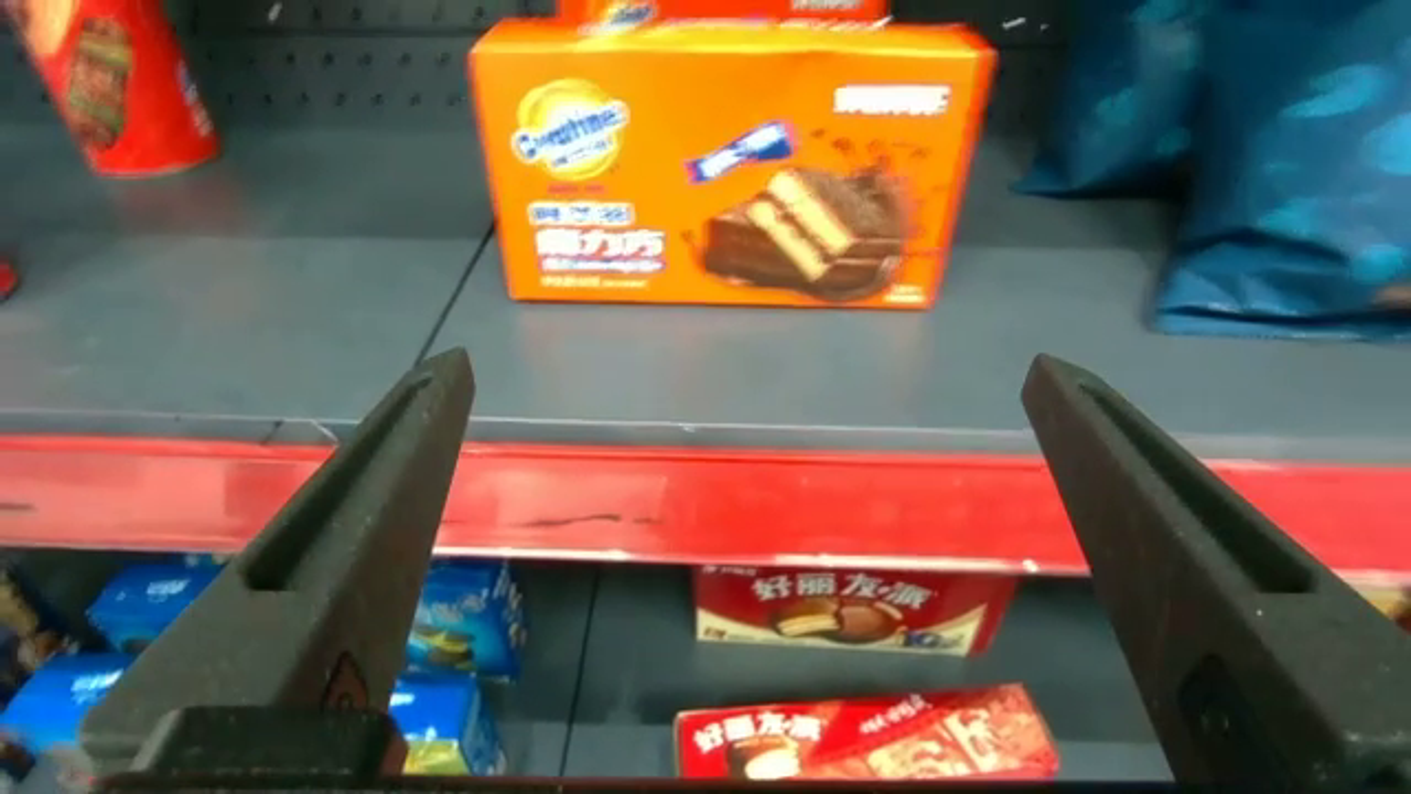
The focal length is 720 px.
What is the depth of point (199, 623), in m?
0.070
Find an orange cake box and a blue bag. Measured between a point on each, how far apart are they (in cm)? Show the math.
Orange cake box: pixel (728, 157), depth ≈ 28.1 cm
Blue bag: pixel (1290, 263), depth ≈ 28.1 cm
Offset across the image ≈ 22.6 cm
Depth offset = 28.1 − 28.1 = 0.0 cm
Distance = √(offset across the image² + depth offset²) = √(22.6² + 0.0²) = 22.6 cm
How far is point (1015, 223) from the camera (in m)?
0.375
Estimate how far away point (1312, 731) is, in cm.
6.5
